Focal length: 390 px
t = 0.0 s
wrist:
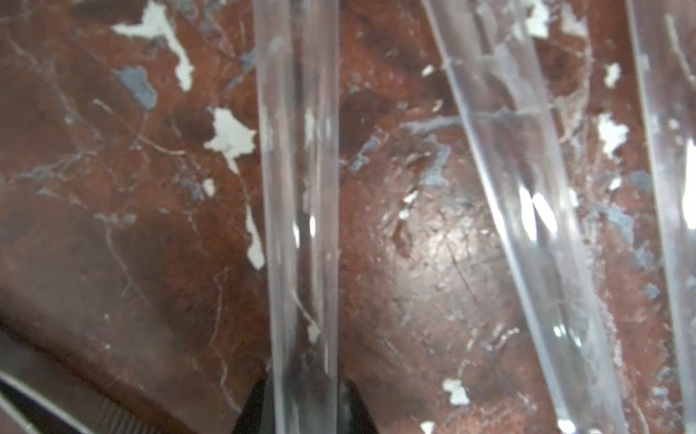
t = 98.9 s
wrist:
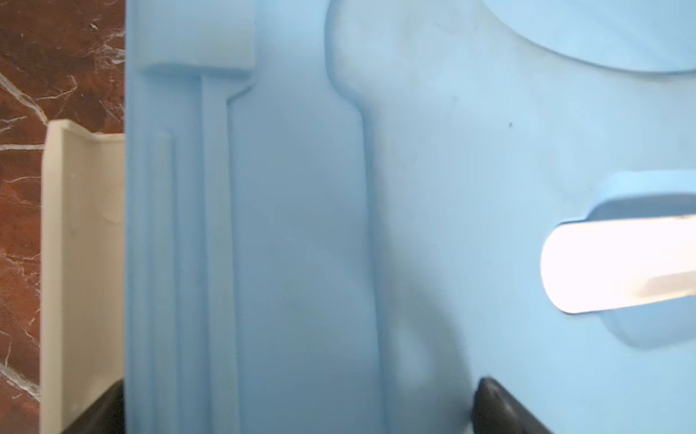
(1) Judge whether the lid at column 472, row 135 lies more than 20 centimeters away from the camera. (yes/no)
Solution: no
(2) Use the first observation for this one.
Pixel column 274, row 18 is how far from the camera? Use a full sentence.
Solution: Along the camera's viewing axis, pixel column 274, row 18 is 7 centimeters out.
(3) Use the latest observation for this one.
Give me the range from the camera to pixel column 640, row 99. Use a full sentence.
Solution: Pixel column 640, row 99 lies at roughly 14 centimeters from the camera.
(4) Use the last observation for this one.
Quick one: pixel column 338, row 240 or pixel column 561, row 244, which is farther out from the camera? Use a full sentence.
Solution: Measured from the camera, the farther of pixel column 561, row 244 and pixel column 338, row 240 is pixel column 561, row 244.
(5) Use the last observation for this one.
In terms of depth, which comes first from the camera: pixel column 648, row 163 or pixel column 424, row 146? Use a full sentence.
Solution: Of pixel column 648, row 163 and pixel column 424, row 146, nearest the camera position is pixel column 424, row 146.
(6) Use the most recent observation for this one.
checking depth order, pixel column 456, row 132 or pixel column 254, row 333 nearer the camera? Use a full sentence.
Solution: Between pixel column 456, row 132 and pixel column 254, row 333, the one closer to the camera is pixel column 254, row 333.
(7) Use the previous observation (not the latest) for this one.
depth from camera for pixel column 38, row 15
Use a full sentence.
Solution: The camera's distance to pixel column 38, row 15 comes out to 7 centimeters.
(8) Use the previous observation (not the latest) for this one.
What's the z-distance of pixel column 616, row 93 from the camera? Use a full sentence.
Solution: Pixel column 616, row 93 has a depth from the camera of 9 centimeters.
